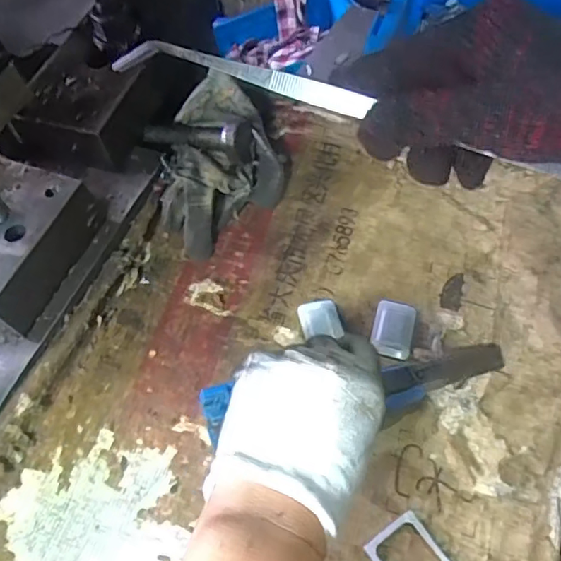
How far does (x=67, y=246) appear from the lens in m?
0.356

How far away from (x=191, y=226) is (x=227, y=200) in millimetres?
42

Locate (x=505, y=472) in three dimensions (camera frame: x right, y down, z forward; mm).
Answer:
(131, 111, 307)

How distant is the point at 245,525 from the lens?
0.206 metres

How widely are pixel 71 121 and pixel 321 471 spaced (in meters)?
0.296

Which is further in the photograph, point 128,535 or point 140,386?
point 140,386

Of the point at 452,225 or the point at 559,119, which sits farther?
the point at 452,225

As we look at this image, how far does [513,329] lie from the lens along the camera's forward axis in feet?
1.167

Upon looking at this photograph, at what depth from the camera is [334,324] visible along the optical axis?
0.357 metres

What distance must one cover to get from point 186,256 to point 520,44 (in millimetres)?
243

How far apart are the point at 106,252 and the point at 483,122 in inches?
10.26

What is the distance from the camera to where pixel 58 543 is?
0.987 feet

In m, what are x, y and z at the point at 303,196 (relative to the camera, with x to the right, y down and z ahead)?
(0.018, -0.065, 0.408)

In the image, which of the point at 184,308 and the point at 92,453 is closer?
the point at 92,453

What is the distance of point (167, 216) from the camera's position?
1.286 ft

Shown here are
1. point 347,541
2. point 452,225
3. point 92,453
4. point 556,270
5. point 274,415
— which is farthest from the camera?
point 452,225

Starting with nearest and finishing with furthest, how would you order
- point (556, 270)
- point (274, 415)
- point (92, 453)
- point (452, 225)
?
point (274, 415)
point (92, 453)
point (556, 270)
point (452, 225)

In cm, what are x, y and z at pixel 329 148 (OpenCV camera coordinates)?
(4.0, -10.8, 43.5)

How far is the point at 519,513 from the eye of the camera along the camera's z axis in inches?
11.69

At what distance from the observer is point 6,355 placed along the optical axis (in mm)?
337

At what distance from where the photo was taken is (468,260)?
14.98 inches

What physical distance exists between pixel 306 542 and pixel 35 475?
19.3cm

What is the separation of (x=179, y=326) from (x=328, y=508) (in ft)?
0.582
